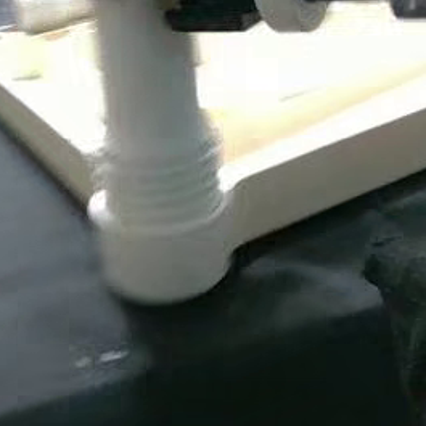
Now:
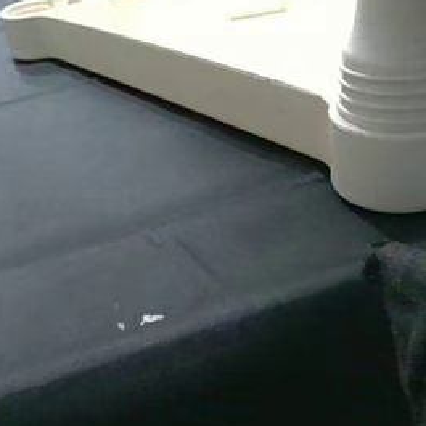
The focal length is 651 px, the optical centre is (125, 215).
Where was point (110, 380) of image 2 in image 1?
[63, 412]
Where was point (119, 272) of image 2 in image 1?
[82, 306]
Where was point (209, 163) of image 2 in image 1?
hidden
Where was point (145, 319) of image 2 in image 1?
[102, 354]
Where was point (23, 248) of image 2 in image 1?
out of view
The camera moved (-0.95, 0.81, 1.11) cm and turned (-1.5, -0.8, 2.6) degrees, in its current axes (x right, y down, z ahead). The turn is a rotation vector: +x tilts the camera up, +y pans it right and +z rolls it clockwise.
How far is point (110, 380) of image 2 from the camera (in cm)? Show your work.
Match in image 1: (63, 412)
Lens distortion: small
Without the rotation = (63, 412) rotated by (1.5, 0.8, -2.6) degrees = (81, 396)
Parallax in x = 81 - 110 = -29 px
Pixels from centre = 81 - 125 = -44 px
Depth = (focal length · move right - pixels from centre · move ahead) / parallax = (651 · (-0.95) - (-44) · 1.11) / (-29) = (-618.45 - (-48.84)) / (-29) = -569.61 / (-29) = 19.6 cm
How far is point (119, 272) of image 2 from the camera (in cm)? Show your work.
Match in image 1: (82, 306)
Lens distortion: small
Without the rotation = (82, 306) rotated by (1.5, 0.8, -2.6) degrees = (95, 290)
Parallax in x = 95 - 119 = -24 px
Pixels from centre = 95 - 125 = -30 px
Depth = (focal length · move right - pixels from centre · move ahead) / parallax = (651 · (-0.95) - (-30) · 1.11) / (-24) = (-618.45 - (-33.3)) / (-24) = -585.15 / (-24) = 24.4 cm
